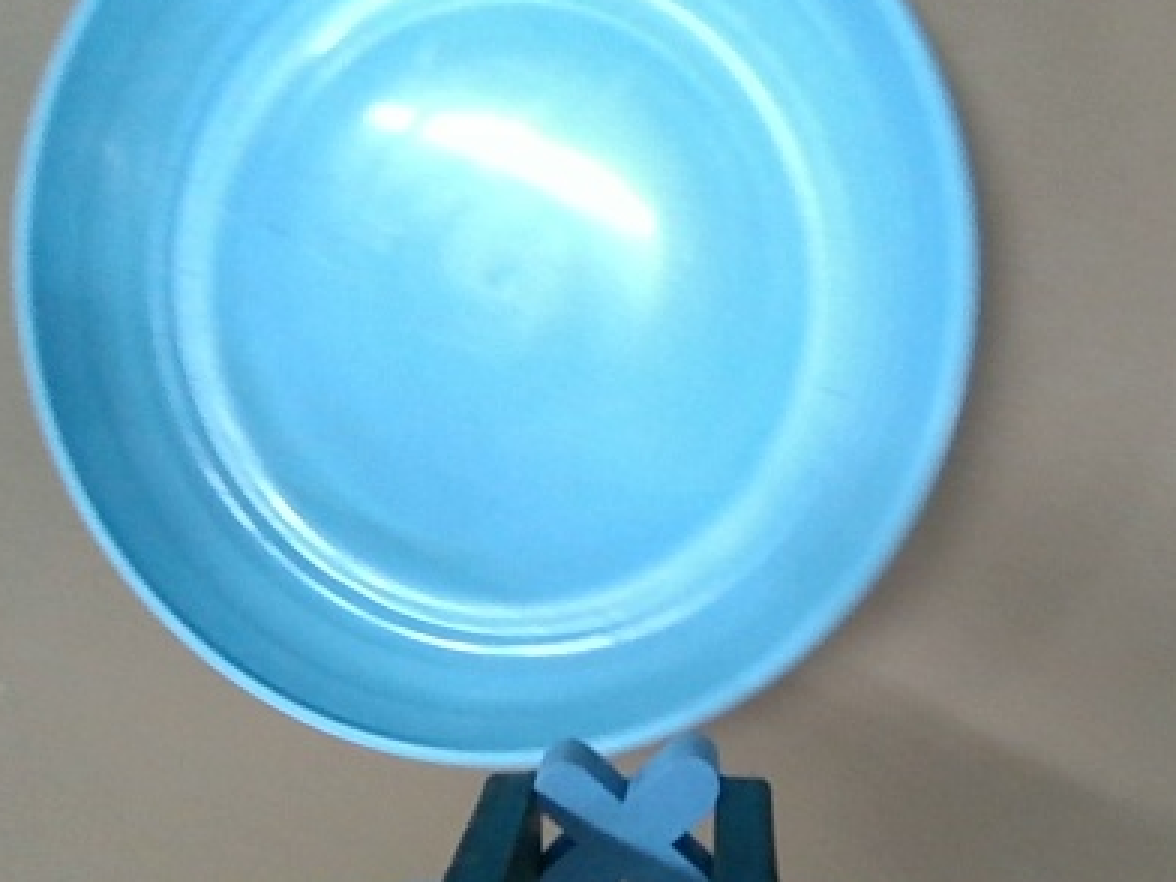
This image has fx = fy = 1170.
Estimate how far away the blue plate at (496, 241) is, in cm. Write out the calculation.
Actual size ≈ 19.7 cm
Opposite edges: (21, 336), (966, 184)
Size in the image = √((966 − 21)² + (336 − 184)²) = 957 px
Distance = focal length × actual size / size in the image = 1170 × 19.7 / 957 = 24.1 cm
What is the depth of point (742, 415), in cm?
24.7
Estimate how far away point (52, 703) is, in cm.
28.5
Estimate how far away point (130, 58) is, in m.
0.25
